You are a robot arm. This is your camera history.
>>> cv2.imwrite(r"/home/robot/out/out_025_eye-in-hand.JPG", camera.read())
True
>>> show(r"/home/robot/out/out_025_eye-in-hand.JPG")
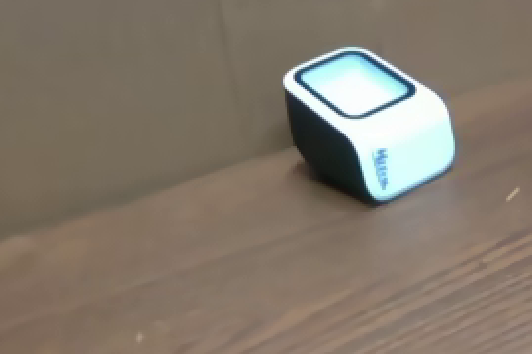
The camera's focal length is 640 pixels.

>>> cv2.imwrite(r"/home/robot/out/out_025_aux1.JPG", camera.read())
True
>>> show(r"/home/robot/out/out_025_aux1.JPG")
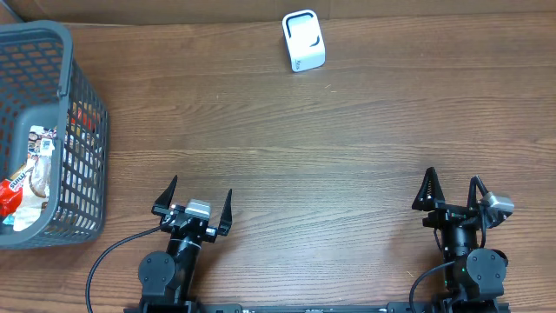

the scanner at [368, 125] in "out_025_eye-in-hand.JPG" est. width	12 centimeters.
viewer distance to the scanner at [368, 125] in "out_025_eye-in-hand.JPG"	48 centimeters.
